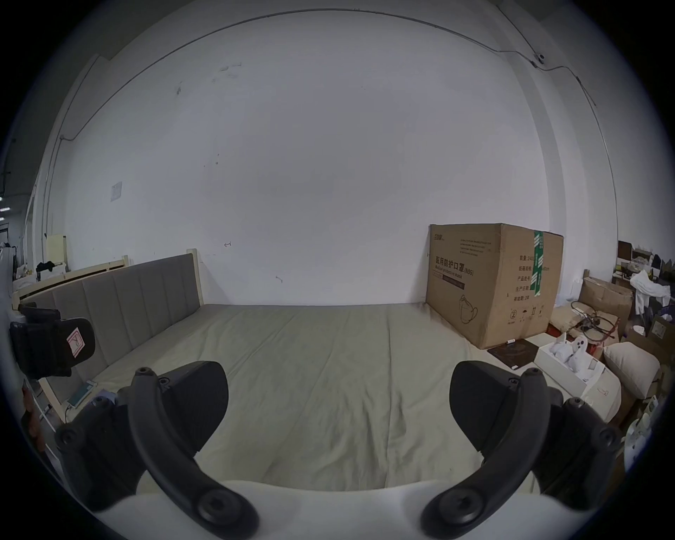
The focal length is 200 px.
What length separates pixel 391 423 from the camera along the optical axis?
1.206ft

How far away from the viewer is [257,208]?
107.1cm

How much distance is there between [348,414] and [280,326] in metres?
0.577

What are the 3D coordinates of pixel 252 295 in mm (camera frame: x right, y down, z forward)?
(-525, 153, 1164)

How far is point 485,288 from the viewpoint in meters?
0.631

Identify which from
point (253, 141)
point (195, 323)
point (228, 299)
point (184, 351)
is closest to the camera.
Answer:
point (184, 351)

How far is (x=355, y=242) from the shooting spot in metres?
1.127

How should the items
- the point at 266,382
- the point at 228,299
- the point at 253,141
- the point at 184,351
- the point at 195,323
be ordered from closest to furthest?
1. the point at 266,382
2. the point at 184,351
3. the point at 195,323
4. the point at 253,141
5. the point at 228,299

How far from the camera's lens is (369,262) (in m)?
1.150

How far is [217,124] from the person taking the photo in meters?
0.944

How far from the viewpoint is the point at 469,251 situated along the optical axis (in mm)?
739

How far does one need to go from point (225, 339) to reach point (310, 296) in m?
0.559

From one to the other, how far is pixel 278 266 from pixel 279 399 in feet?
2.648

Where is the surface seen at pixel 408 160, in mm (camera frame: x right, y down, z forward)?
(423, -655, 1033)

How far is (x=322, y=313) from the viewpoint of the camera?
1044mm

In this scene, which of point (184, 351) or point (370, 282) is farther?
point (370, 282)

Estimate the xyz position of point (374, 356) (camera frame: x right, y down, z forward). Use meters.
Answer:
(0.132, 0.303, 0.654)

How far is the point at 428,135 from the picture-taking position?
99.3cm

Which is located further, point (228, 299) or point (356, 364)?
point (228, 299)

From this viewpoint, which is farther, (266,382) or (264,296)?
(264,296)

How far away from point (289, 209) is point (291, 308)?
1.851ft

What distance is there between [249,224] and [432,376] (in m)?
1.160

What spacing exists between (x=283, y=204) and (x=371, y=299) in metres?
0.763
